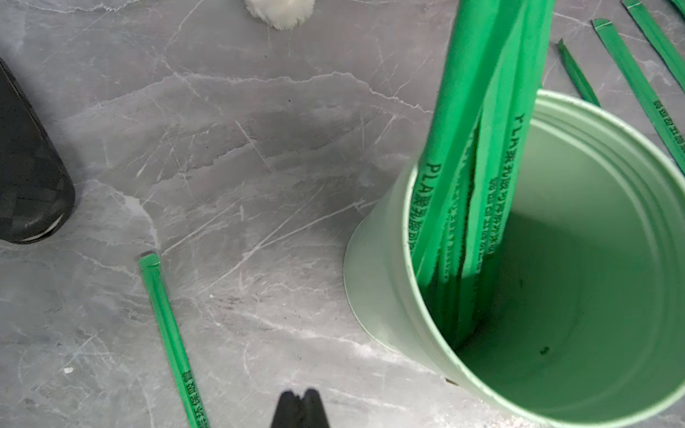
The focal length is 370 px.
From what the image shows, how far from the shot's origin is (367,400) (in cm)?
25.7

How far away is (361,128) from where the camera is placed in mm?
296

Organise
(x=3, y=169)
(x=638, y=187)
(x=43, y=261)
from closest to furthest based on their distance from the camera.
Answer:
1. (x=638, y=187)
2. (x=3, y=169)
3. (x=43, y=261)

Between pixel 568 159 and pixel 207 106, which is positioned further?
pixel 207 106

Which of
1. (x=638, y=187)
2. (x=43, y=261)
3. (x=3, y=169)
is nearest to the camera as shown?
(x=638, y=187)

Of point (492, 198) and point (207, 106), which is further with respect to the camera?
point (207, 106)

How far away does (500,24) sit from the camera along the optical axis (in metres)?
0.10

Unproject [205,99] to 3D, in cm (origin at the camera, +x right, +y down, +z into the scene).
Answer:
(-11.2, -8.7, 28.7)

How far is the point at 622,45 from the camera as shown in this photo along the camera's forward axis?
0.34 metres

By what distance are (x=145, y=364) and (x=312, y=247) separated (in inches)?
5.35

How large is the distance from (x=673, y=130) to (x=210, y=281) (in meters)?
0.38

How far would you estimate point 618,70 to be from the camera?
1.083ft

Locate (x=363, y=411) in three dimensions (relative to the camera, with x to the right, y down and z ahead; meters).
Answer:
(0.012, 0.123, 0.255)

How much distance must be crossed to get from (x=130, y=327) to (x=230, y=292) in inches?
2.82

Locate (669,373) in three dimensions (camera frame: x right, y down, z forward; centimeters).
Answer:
(10.3, 4.7, 13.1)

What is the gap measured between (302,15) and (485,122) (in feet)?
0.73

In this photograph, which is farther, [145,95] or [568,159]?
[145,95]

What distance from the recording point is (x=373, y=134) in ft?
0.97

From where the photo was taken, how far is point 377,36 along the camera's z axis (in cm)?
31.4

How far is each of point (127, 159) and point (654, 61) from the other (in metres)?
0.44

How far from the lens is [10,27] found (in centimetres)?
28.3

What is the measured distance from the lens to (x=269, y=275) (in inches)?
10.46

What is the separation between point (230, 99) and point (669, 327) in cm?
27.9
